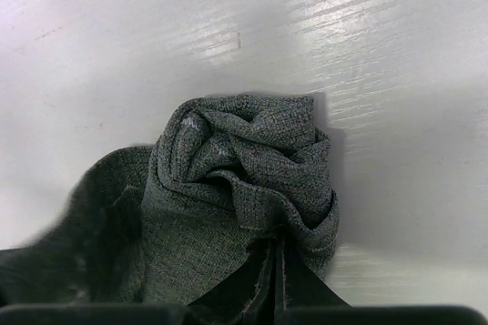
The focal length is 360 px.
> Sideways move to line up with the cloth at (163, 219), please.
Left 5.0 cm
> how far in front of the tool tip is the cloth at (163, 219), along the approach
1.1 cm
